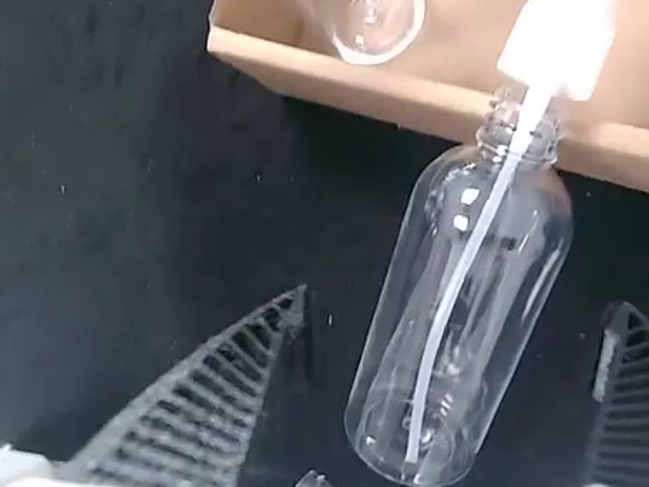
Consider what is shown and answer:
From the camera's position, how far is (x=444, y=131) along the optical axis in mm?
205

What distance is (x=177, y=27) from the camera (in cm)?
25.9

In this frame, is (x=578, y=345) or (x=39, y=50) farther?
(x=39, y=50)

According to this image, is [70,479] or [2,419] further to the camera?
[2,419]

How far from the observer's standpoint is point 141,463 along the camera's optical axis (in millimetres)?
90

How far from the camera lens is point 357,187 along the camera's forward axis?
9.01 inches

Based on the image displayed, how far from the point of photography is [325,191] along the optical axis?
23.3cm

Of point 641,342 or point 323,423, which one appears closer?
point 641,342

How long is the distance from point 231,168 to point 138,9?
8.0cm

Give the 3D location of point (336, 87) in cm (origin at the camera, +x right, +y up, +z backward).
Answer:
(0.4, 4.6, -18.9)

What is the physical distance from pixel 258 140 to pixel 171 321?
7.8 cm

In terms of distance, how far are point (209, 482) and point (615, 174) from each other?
14.8cm

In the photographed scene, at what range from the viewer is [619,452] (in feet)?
0.295

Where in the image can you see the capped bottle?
[468,254]

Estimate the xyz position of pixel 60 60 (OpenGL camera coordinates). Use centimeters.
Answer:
(-11.2, 7.8, -27.9)

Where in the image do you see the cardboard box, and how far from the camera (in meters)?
(419,103), 0.172 meters

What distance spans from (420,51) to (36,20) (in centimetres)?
17.4

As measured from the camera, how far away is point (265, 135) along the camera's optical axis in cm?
24.4

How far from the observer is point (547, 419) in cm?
20.6
